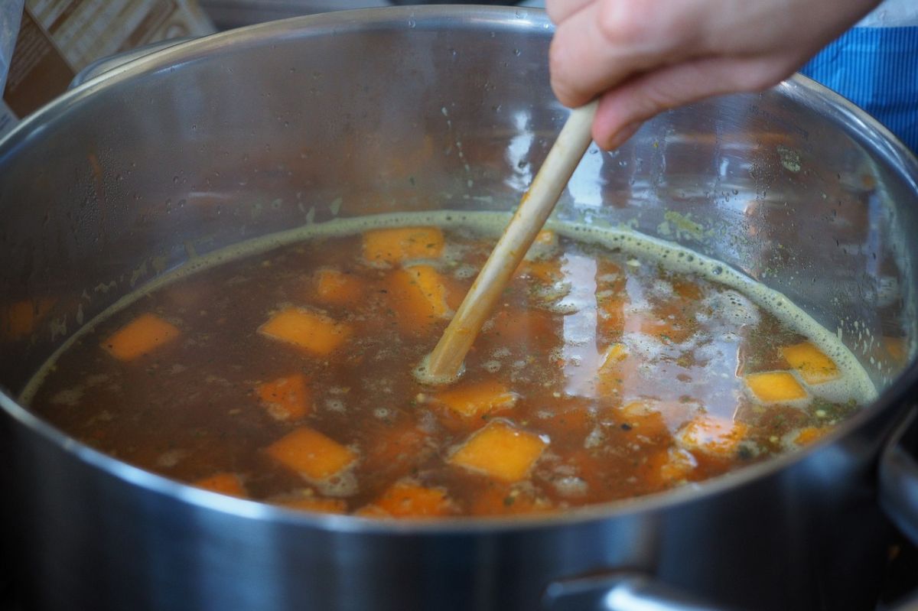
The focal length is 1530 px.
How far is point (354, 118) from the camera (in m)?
0.673
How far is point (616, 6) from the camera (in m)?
0.442
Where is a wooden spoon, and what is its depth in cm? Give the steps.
Location: (509, 249)
Endpoints: (431, 381), (594, 101)
Apparent size = sqrt((594 - 431)^2 + (381 - 101)^2) = 324 px
True size ≈ 11.5 cm
Depth = focal length * true size / apparent size = 1530 * 11.5 / 324 = 54.3 cm
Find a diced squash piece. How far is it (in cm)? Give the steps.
Location: (499, 451)
Endpoints: (449, 458), (545, 449)
Apparent size = sqrt((545 - 449)^2 + (458 - 449)^2) = 96 px
True size ≈ 3.4 cm
Depth = focal length * true size / apparent size = 1530 * 3.4 / 96 = 54.2 cm
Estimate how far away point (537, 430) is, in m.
0.561
